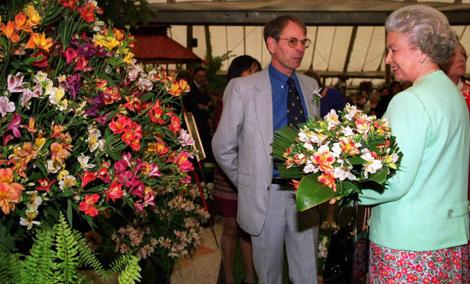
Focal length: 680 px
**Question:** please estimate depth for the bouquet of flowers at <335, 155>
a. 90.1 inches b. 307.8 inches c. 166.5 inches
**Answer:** a.

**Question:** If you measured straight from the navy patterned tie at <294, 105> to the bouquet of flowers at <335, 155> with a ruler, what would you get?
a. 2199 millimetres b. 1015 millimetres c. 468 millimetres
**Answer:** b.

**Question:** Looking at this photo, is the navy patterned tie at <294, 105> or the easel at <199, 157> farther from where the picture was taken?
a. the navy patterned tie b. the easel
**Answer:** b.

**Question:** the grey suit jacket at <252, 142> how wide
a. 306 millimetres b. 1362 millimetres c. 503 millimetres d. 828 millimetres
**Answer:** c.

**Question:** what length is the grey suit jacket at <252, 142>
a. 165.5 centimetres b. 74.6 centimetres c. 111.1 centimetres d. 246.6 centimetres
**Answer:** b.

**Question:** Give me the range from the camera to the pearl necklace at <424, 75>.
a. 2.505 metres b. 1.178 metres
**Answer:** a.

